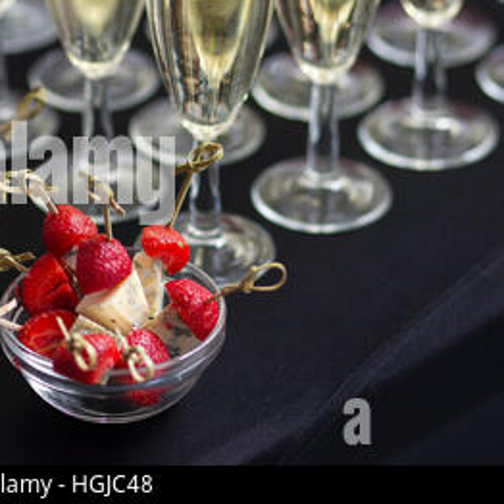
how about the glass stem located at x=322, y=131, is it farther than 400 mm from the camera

Yes.

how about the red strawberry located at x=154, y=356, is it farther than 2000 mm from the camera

No.

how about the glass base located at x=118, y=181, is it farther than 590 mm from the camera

Yes.

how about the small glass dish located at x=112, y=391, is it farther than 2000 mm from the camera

No.

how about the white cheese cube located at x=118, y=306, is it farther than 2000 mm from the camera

No.

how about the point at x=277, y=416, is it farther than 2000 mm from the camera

No.

